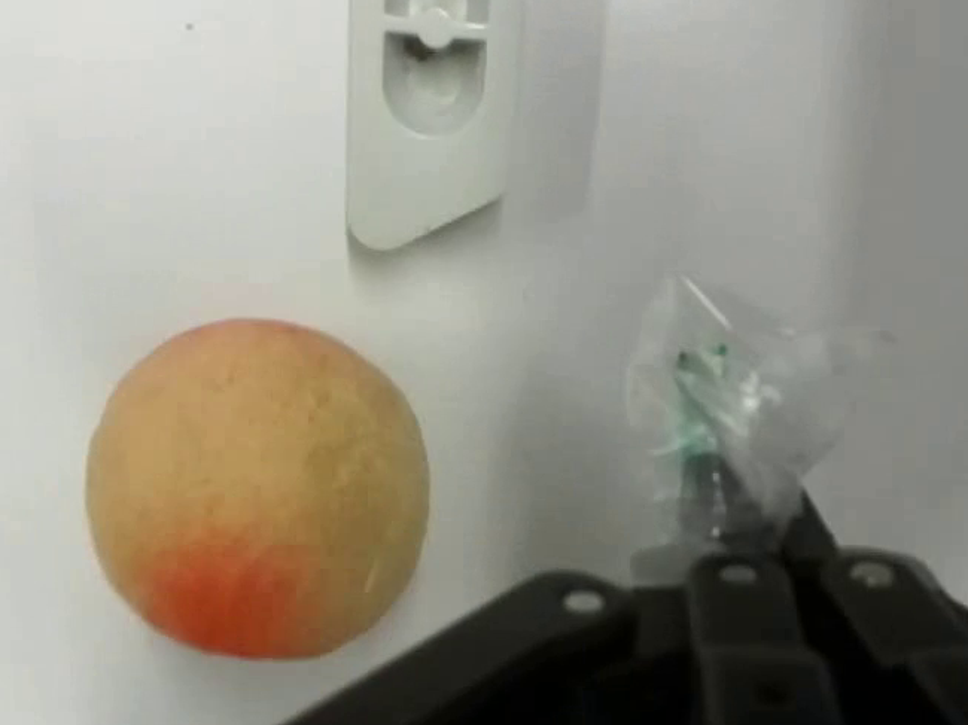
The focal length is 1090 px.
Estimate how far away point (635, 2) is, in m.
0.241
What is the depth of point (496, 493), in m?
0.285
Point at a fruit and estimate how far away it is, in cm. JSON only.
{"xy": [259, 459], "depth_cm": 20.7}
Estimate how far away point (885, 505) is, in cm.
29.6
